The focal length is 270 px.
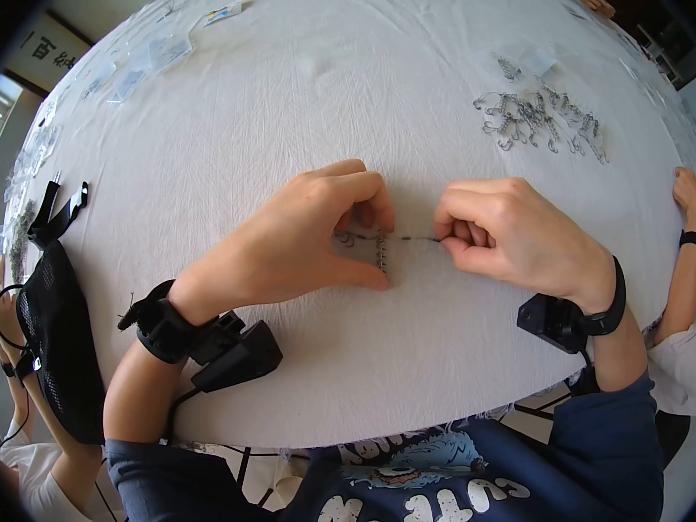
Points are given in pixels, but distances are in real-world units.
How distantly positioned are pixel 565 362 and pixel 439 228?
0.585 ft

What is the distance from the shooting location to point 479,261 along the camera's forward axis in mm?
157

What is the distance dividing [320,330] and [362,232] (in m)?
0.077

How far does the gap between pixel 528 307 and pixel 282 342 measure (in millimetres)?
188

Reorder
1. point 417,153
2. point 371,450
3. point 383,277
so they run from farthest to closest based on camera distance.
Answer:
point 371,450
point 417,153
point 383,277

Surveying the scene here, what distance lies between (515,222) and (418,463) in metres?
0.318

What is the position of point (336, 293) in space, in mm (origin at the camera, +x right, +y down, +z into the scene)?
(-8, 23, 191)

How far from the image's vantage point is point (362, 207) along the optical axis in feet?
0.629

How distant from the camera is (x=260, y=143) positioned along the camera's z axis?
20.8cm

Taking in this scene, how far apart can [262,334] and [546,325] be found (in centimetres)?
19.7

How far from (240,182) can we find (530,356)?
0.935 ft

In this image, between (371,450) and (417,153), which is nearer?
(417,153)

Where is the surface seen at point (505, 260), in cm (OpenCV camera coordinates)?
(9.4, -0.1, 14.0)

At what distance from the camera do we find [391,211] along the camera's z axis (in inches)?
6.91

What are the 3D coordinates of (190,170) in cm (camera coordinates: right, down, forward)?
(-14.8, -8.6, 20.9)

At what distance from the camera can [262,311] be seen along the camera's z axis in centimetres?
19.1

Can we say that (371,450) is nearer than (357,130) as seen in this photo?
No

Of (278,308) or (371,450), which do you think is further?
(371,450)

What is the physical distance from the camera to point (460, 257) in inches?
6.62

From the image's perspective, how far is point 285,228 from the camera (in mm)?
129

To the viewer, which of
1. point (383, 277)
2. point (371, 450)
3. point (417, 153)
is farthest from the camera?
point (371, 450)

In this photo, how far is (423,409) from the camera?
176mm

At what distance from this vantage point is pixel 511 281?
144 millimetres
